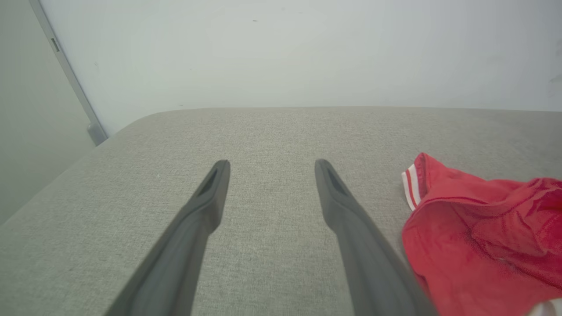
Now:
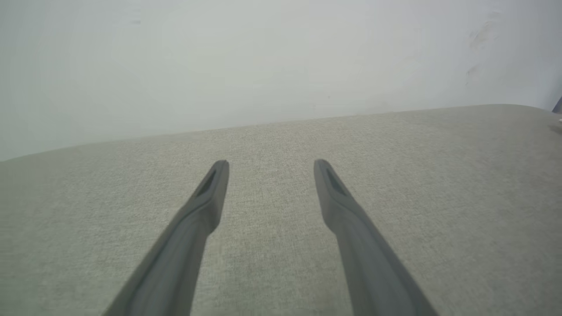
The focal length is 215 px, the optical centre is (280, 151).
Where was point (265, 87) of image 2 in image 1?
[344, 76]
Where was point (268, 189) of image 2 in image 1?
[355, 142]
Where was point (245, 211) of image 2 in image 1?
[340, 151]
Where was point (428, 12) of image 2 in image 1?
[511, 16]
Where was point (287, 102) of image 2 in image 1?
[361, 91]
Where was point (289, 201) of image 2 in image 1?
[369, 150]
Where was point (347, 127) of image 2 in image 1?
[416, 112]
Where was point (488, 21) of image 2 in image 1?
out of view
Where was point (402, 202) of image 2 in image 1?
[453, 161]
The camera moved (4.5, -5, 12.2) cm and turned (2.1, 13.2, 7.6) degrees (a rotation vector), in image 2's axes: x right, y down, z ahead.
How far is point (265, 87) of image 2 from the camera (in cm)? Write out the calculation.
In image 1: (344, 76)
Lens distortion: small
Corrected for the turn = (344, 76) rotated by (-2.1, -13.2, -7.6) degrees = (283, 83)
Parallax in x = 283 − 265 = 18 px
Pixels from centre = 283 − 280 = 3 px
Depth = (focal length × move right − pixels from centre × move ahead) / parallax = (215 × 4.5 − 3 × 12.2) / 18 = (967.5 − 36.6) / 18 = 930.9 / 18 = 51.7 cm
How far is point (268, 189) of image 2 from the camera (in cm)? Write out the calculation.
In image 1: (355, 142)
Lens distortion: small
Corrected for the turn = (355, 142) rotated by (-2.1, -13.2, -7.6) degrees = (302, 144)
Parallax in y = 144 − 189 = -45 px
Pixels from centre = 144 − 151 = -7 px
Depth = (focal length × move down − pixels from centre × move ahead) / parallax = (215 × (-5) − (-7) × 12.2) / (-45) = (-1075 − (-85.4)) / (-45) = -989.6 / (-45) = 22.0 cm
